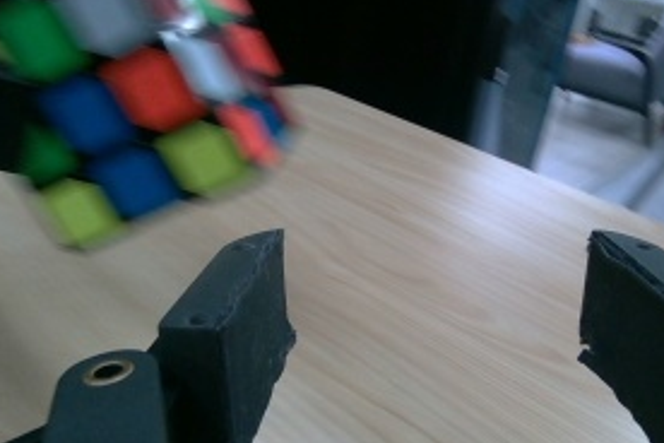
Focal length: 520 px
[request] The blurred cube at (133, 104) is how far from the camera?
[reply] Depth: 12.1 centimeters.
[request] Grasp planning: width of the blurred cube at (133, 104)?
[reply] Maybe 1.5 centimeters.
